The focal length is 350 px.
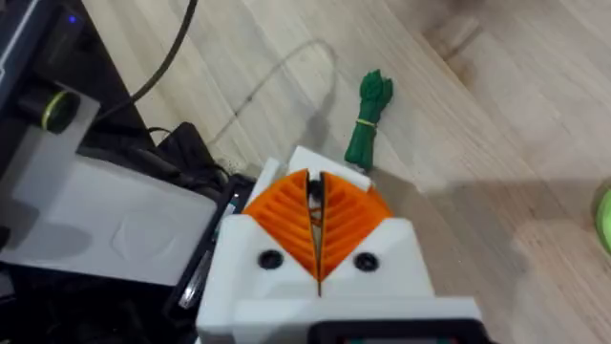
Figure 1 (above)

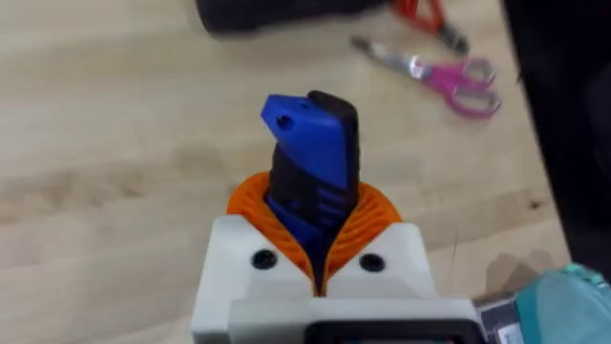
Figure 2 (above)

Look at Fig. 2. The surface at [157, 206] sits 380 millimetres from the camera.
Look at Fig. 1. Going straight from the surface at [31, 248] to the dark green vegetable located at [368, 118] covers 287 millimetres.
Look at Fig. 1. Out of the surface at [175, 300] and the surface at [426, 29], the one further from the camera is the surface at [426, 29].
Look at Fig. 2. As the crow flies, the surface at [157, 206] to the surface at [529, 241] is 458 millimetres.
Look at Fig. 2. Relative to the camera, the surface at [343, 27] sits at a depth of 430 millimetres.
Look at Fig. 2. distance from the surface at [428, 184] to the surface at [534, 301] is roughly 167 millimetres
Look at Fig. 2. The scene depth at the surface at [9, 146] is 361 millimetres.
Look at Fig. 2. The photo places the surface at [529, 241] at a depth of 451 millimetres.
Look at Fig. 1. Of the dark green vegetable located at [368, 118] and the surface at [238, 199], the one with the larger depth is the dark green vegetable located at [368, 118].
